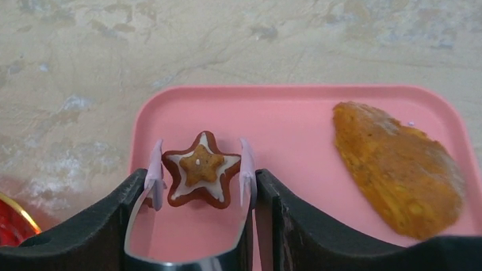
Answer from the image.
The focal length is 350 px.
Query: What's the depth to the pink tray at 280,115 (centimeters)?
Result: 24.6
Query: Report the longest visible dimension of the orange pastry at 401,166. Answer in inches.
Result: 3.7
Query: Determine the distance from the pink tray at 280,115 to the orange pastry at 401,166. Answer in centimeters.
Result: 8.3
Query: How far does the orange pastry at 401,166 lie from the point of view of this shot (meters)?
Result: 0.202
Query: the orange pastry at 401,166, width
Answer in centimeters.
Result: 5.3
